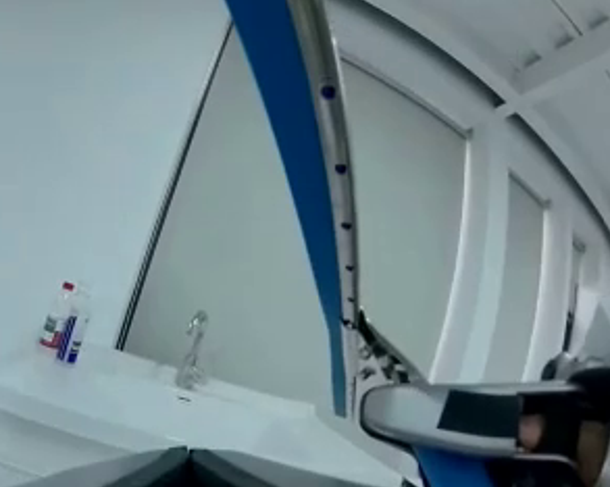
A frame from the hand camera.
the spot at 9,248 distance to camera: 73.3 cm.
the spot at 67,142 z distance from camera: 88.8 cm.
more distant: the spot at 329,188 or the spot at 86,140: The spot at 86,140.
depth of the spot at 28,279: 74.8 cm.
the spot at 3,167 depth estimate: 76.3 cm.
lens-to-spot at 153,103 distance: 105.8 cm.
